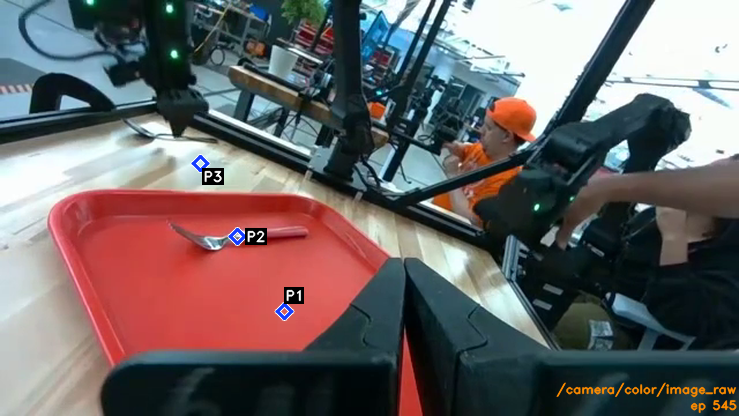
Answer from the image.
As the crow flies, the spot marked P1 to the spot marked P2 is 12.1 cm.
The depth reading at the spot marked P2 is 43.9 cm.
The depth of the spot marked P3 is 59.3 cm.
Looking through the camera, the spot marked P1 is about 37.1 cm away.
